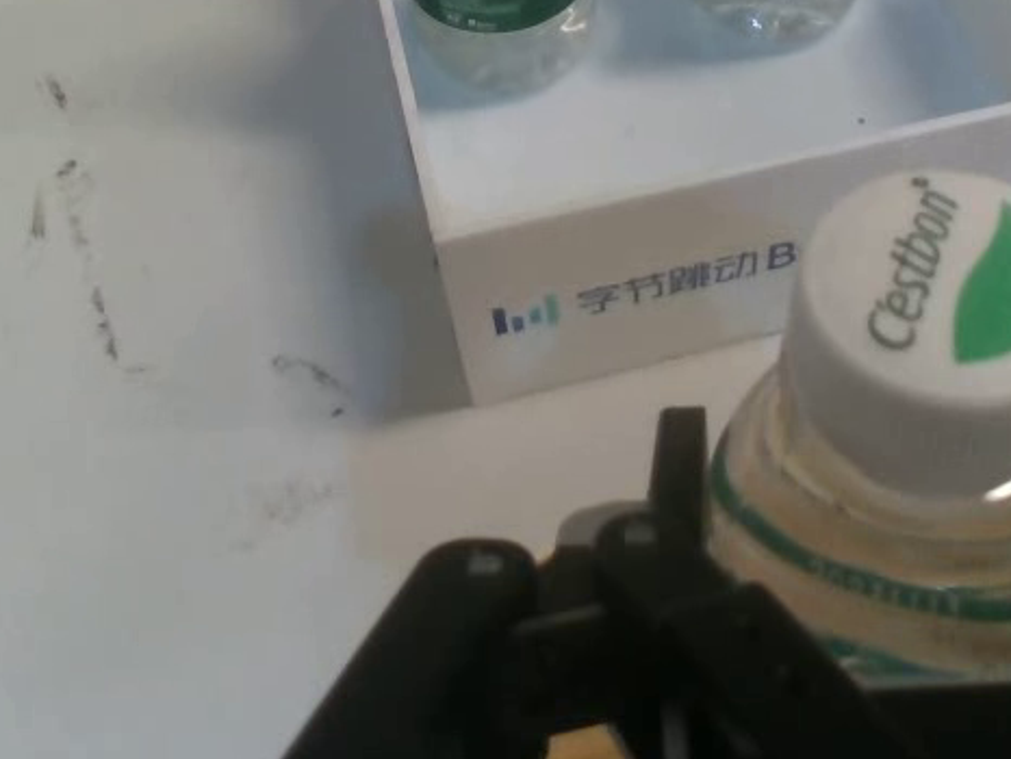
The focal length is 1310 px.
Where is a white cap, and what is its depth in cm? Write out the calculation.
Position in the image: (951, 302)
Endpoints: (906, 491), (980, 178)
Apparent span = √((980 - 906)² + (491 - 178)²) = 322 px
Physical span ≈ 3.7 cm
Distance from the camera = focal length × physical span / apparent span = 1310 × 3.7 / 322 = 15.1 cm
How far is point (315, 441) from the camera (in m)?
0.364
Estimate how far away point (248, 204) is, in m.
0.413
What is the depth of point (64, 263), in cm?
40.1
